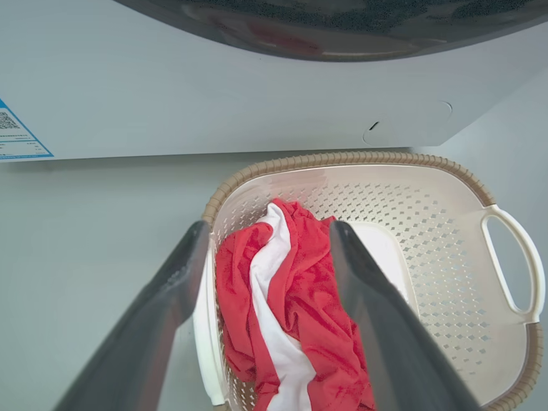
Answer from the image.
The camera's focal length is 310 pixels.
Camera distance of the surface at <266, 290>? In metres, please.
Approximately 0.26 m.
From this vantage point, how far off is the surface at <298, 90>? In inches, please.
Its depth is about 11 in.
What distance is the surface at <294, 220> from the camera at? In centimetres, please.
31 cm.
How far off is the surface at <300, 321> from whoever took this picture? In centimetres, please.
Somewhere near 25 cm.
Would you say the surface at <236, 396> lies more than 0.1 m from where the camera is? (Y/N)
Y
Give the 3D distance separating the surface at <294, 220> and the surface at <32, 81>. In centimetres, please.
Just about 25 cm.
